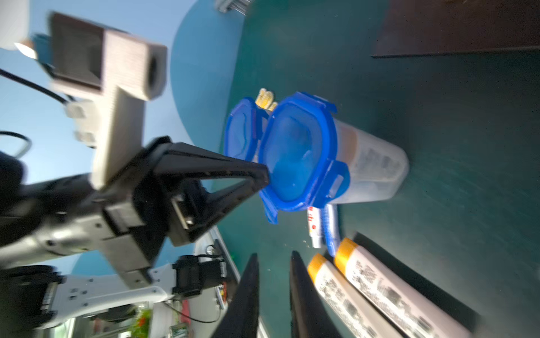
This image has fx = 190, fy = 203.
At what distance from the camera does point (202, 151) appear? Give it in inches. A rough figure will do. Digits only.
6
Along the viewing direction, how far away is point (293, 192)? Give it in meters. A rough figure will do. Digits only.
0.14
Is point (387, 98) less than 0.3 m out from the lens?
Yes
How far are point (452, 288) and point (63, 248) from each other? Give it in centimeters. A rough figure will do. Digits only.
31
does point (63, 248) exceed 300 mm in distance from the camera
No
